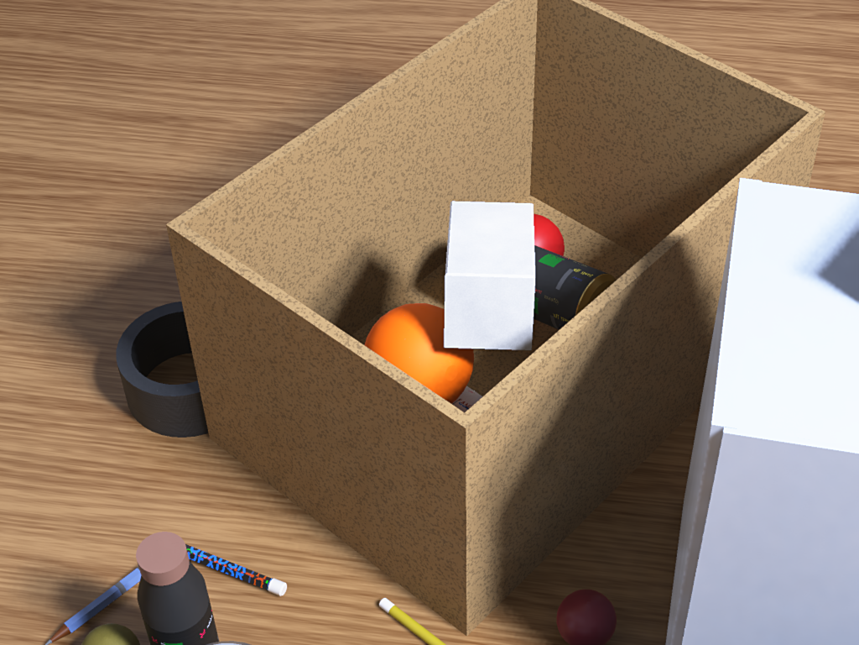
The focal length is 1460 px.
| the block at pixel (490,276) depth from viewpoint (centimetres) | 92 |
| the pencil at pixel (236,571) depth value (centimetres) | 102 |
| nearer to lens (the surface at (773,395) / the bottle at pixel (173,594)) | surface at (773,395) |
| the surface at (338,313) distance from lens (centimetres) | 115 |
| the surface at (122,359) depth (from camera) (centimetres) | 110 |
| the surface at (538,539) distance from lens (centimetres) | 100 |
